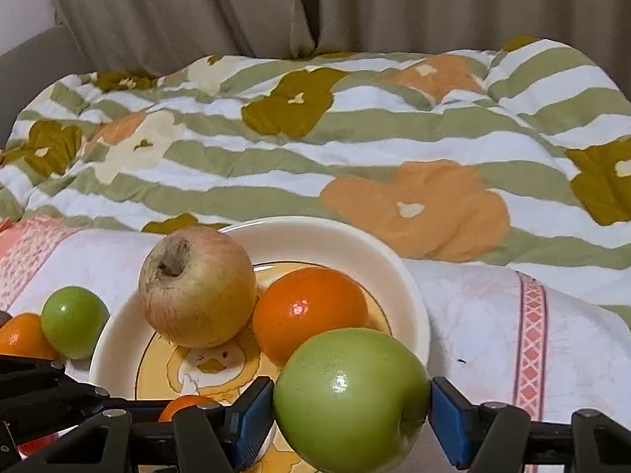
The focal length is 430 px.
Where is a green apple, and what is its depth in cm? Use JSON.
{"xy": [352, 393], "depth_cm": 11.5}
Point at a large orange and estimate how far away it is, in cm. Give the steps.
Pixel: (308, 302)
Edge pixels: (254, 333), (357, 285)
Apparent size = √((357 - 254)² + (333 - 285)²) = 114 px
Actual size ≈ 6.0 cm
Distance from the camera = focal length · actual size / apparent size = 430 · 6.0 / 114 = 22.6 cm
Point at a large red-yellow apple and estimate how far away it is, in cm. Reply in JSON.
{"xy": [196, 276], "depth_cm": 22.0}
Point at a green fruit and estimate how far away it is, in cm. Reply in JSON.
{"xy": [74, 315], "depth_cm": 25.0}
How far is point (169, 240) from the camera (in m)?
0.238
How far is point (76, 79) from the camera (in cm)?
117.4
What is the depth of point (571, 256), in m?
0.489
